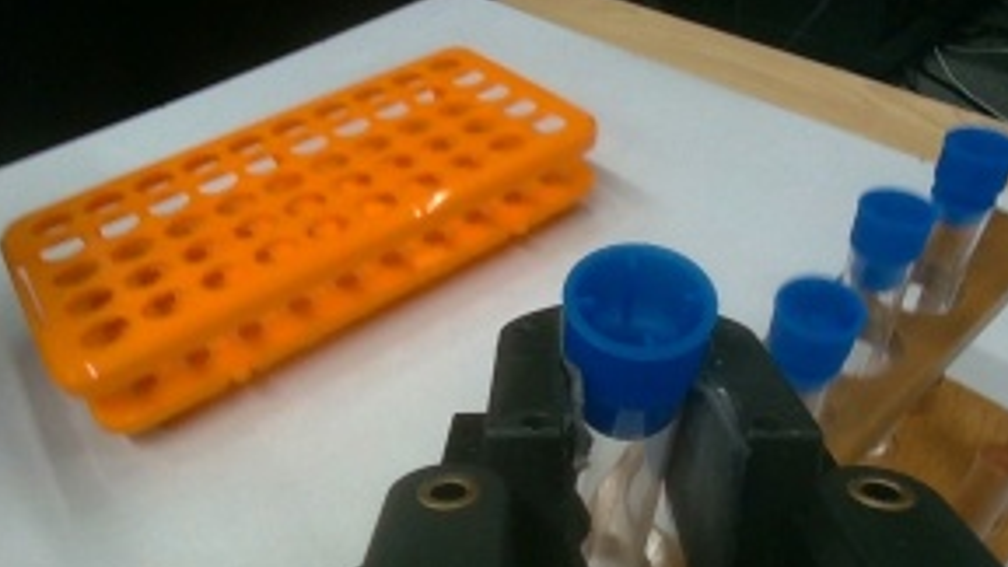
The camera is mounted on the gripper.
Query: Give your best guess for how wide the blue cap @ <635, 292> is.
Result: 1.4 centimeters.
Query: Looking at this photo, is the blue cap @ <635, 292> or the orange rack farther from where the picture was taken?
A) the orange rack
B) the blue cap
Result: A)
Query: Which has the bigger maximum extent, the blue cap @ <635, 292> or the orange rack?
A) the orange rack
B) the blue cap
Result: A)
Query: Distance, the blue-capped tube @ <981, 152> to the blue cap @ <635, 292>?
A) 13.3 centimeters
B) 21.6 centimeters
C) 34.8 centimeters
Result: A)
